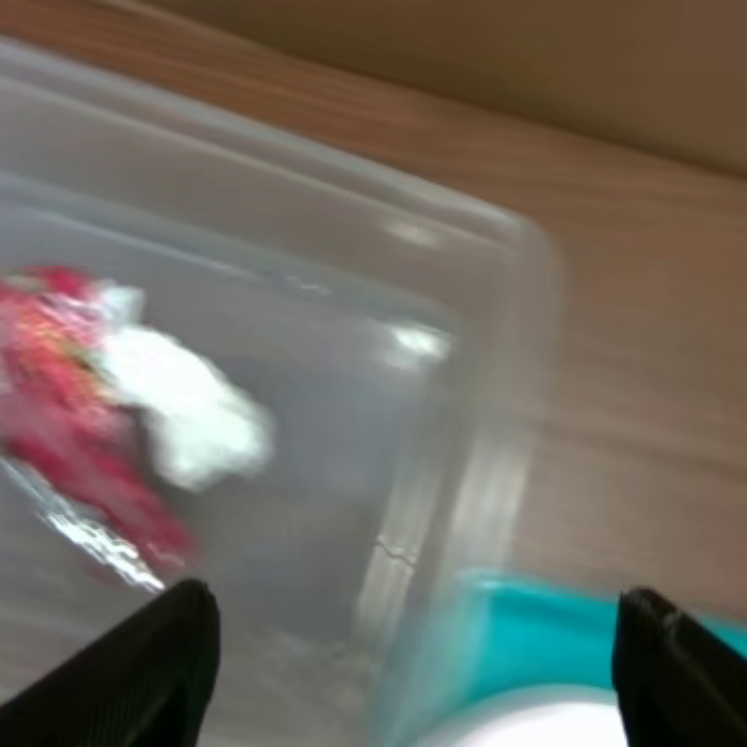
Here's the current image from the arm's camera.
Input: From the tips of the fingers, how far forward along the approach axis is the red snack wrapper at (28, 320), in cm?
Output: I'd say 17 centimetres.
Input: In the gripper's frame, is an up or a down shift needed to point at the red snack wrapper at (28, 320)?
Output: You'd move down.
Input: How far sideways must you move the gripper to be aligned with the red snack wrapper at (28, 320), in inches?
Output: 6 inches to the left, roughly.
